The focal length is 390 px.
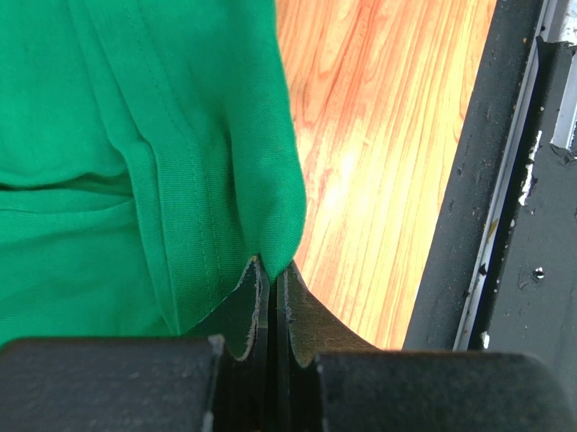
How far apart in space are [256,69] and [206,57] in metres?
0.026

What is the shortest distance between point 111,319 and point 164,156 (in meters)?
0.069

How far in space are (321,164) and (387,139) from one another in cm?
3.5

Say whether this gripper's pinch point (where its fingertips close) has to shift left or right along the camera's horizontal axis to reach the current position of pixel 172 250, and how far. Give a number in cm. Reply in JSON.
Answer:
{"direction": "left", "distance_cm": 3.9}

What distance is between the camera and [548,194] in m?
0.200

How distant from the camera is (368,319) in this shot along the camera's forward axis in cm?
18.0

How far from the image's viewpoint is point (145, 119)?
155 mm

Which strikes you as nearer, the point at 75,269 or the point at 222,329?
the point at 222,329

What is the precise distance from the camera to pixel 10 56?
154 millimetres

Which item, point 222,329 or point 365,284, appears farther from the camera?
point 365,284

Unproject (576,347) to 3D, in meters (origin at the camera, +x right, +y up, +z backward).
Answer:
(0.142, -0.065, -0.195)

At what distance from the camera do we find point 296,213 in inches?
5.33

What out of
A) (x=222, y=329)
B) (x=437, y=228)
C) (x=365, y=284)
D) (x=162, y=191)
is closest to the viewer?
(x=222, y=329)

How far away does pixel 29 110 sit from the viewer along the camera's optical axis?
0.153m

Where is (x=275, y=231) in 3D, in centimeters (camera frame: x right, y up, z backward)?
(-0.5, -0.5, -13.2)

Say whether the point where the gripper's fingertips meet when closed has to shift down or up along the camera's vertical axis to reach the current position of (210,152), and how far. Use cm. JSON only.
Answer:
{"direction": "up", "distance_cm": 4.6}

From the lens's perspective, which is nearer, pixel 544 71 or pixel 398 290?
pixel 398 290

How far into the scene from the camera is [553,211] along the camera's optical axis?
7.86 inches

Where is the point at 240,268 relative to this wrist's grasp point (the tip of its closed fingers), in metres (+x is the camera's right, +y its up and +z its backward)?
(-0.013, 0.000, -0.003)

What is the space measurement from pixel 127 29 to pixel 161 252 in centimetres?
9.4

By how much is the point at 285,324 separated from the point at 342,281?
97 millimetres

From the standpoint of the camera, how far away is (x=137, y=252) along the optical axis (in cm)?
15.7

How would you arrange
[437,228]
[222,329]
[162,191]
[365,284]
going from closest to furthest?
[222,329]
[162,191]
[365,284]
[437,228]

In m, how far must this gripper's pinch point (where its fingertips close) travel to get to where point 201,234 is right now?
0.031

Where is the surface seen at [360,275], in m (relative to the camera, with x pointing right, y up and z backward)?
(0.033, -0.027, -0.181)

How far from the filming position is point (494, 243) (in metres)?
0.202
